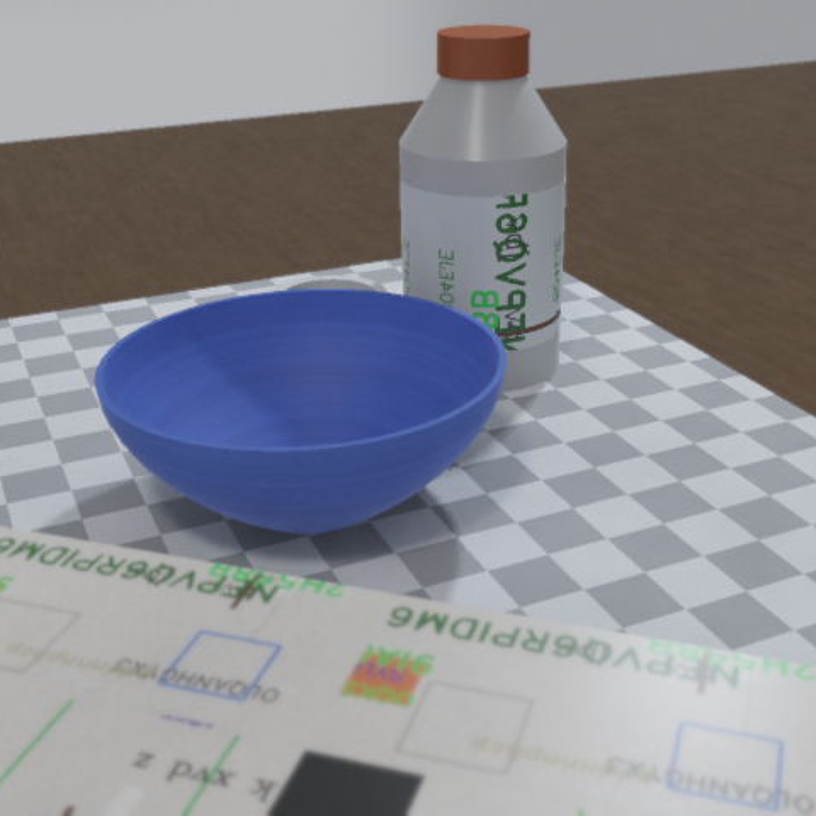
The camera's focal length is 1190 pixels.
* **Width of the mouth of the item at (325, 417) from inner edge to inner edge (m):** 0.107
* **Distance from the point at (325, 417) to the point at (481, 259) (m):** 0.073
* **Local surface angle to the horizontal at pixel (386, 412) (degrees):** 42
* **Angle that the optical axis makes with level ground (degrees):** 25
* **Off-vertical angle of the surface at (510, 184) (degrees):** 0
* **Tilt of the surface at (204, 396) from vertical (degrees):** 41
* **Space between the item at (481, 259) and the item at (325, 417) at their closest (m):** 0.028
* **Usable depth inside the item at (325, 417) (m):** 0.040
